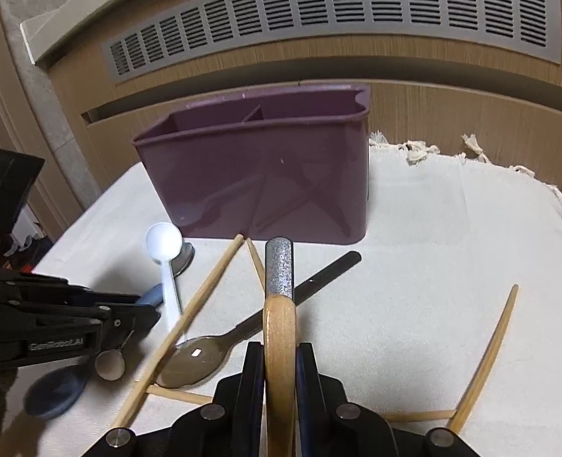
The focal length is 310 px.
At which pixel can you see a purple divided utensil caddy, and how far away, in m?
(260,175), 0.223 m

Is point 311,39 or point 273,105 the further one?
point 311,39

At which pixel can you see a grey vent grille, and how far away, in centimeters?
[331, 13], 26.4 centimeters

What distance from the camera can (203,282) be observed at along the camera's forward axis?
0.787ft

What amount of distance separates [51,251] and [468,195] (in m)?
0.506

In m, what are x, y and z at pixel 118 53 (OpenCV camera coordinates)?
(-0.247, -0.282, 0.380)

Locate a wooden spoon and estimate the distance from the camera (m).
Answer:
[278,331], 0.110 m

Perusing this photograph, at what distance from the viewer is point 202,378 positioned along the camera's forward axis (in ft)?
0.558

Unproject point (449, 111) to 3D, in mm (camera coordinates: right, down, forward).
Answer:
(179, -131, 281)

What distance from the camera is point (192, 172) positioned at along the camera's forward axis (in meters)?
0.236

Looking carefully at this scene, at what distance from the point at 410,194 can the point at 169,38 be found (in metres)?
0.357

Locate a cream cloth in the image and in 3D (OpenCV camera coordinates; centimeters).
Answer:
(457, 250), at (13.9, 1.4, 21.7)

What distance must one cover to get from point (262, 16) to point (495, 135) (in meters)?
0.285

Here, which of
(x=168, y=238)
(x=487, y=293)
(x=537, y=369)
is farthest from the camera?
(x=168, y=238)

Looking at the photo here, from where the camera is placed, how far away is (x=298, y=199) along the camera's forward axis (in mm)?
230

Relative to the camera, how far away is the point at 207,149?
0.218m

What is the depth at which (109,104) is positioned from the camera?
1.531 ft

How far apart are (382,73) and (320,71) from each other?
7.0cm

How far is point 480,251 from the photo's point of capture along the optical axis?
0.694ft

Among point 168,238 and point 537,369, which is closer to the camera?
point 537,369

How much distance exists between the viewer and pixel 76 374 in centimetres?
17.9
